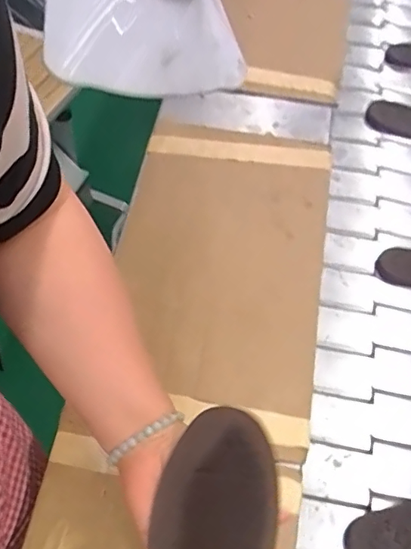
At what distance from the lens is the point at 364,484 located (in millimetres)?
524

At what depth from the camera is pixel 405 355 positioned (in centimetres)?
64.0

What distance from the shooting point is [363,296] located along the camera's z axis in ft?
2.279

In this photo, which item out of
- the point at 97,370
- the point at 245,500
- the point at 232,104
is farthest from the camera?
the point at 232,104

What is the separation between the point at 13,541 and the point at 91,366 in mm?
256

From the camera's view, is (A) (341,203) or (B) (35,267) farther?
(A) (341,203)

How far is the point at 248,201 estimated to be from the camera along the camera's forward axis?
72.5 centimetres

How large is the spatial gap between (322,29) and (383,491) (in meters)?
0.810

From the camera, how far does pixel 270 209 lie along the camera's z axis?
71.8cm

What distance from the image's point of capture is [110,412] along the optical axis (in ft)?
1.197

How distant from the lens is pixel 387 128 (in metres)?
0.903

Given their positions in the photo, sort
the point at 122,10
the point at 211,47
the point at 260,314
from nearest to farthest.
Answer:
the point at 122,10 → the point at 211,47 → the point at 260,314

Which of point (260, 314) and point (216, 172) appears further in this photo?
point (216, 172)

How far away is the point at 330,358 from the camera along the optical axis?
0.628 meters

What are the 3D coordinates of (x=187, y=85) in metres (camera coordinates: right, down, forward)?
(-0.018, -0.157, 0.521)

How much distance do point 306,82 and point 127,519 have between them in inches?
27.28

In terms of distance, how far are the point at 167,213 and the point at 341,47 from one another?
49.5 cm

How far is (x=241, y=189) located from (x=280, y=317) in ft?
0.646

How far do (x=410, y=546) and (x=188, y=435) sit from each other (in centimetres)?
29.7

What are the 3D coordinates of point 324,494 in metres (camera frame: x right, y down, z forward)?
(0.127, 0.231, 0.516)

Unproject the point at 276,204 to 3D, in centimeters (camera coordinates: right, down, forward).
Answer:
(8.9, -7.9, 72.2)

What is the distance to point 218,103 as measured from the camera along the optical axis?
85.8 cm

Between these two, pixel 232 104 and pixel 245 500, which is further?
pixel 232 104
